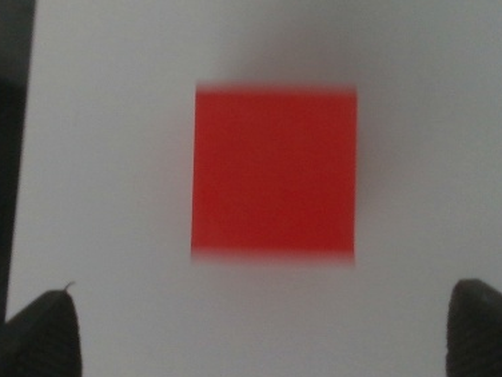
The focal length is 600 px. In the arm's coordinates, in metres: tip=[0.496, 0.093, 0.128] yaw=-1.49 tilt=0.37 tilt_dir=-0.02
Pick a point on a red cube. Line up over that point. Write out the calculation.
Red cube: pixel (275, 131)
Where the gripper would land: (243, 255)
Error right in the image ≈ 0.010 m
Error up in the image ≈ 0.044 m
Image right, in the arm's axes = (cos(yaw), sin(yaw)) = (cos(-1.49), sin(-1.49)) = (0.081, -0.997)
Image up, in the arm's axes = (-sin(yaw), cos(yaw)) = (0.997, 0.081)
Move = error right × image right + error up × image up = 0.010 × (0.081, -0.997) + 0.044 × (0.997, 0.081) = (0.045, -0.006) m
Goal = tip + move = (0.496, 0.093) + (0.045, -0.006) = (0.541, 0.087) m
Distance to move = √(0.045² + (-0.006)²) = 0.045 m
Lined up already (within 0.02 m)? 0.045 ≥ 0.02, so no
